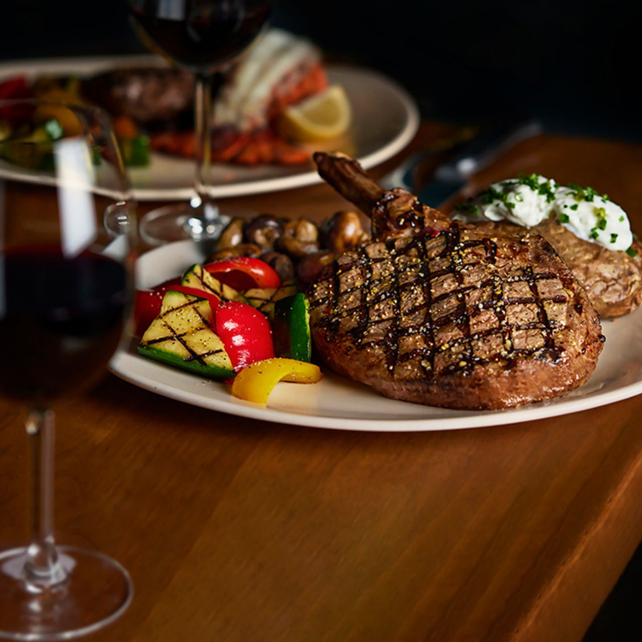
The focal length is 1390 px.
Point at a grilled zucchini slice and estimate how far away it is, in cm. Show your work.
Location: (187, 337)
Edge pixels: (161, 312), (229, 377)
Span in the image = √((229 - 161)² + (377 - 312)²) = 94 px
Actual span ≈ 4.4 cm
Distance = focal length × actual span / span in the image = 1390 × 4.4 / 94 = 65.1 cm
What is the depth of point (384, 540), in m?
0.57
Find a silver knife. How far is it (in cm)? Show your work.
Location: (469, 161)
Edge pixels: (409, 190), (537, 120)
Span in the image = √((537 - 409)² + (190 - 120)²) = 146 px
Actual span ≈ 9.9 cm
Distance = focal length × actual span / span in the image = 1390 × 9.9 / 146 = 94.3 cm
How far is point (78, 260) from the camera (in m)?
0.49
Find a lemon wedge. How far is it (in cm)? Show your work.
Location: (317, 117)
Edge pixels: (279, 131), (349, 104)
Span in the image = √((349 - 279)² + (131 - 104)²) = 75 px
Actual span ≈ 5.5 cm
Distance = focal length × actual span / span in the image = 1390 × 5.5 / 75 = 101.9 cm
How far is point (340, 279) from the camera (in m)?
0.68
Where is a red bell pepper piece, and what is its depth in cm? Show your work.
Location: (244, 273)
Edge pixels: (203, 267), (280, 279)
Span in the image = √((280 - 203)² + (279 - 267)²) = 78 px
Actual span ≈ 4.0 cm
Distance = focal length × actual span / span in the image = 1390 × 4.0 / 78 = 71.3 cm
